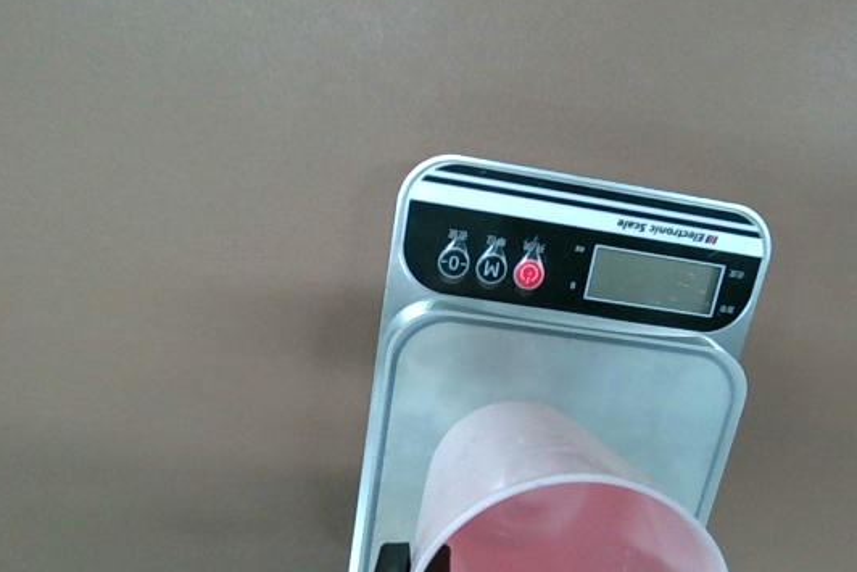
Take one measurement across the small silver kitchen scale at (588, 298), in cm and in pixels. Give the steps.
Real size ≈ 14.8 cm
Edge pixels: (375, 374), (736, 423)
Size in the image = √((736 − 375)² + (423 − 374)²) = 364 px
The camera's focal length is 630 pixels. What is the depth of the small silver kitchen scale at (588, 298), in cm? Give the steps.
Distance = focal length × real size ÷ size in the image = 630 × 14.8 ÷ 364 = 25.6 cm
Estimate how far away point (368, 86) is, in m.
0.23
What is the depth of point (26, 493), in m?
0.27
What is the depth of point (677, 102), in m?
0.24
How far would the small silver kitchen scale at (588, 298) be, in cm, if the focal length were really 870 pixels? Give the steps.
Distance = focal length × real size ÷ size in the image = 870 × 14.8 ÷ 364 = 35.4 cm
